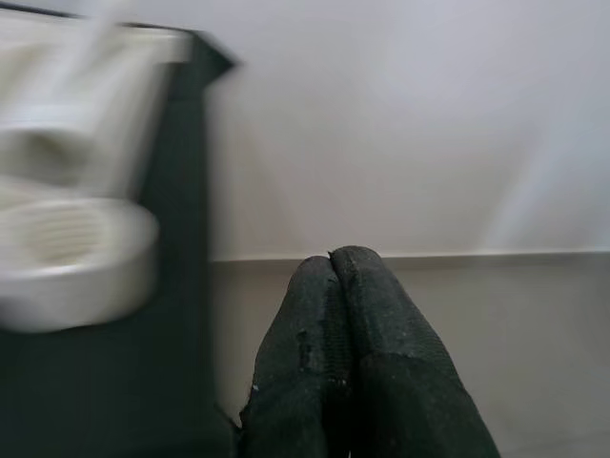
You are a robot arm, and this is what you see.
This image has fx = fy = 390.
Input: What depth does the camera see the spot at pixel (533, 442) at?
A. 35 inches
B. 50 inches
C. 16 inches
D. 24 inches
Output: A
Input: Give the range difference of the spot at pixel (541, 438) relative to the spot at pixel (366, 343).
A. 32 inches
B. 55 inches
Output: A
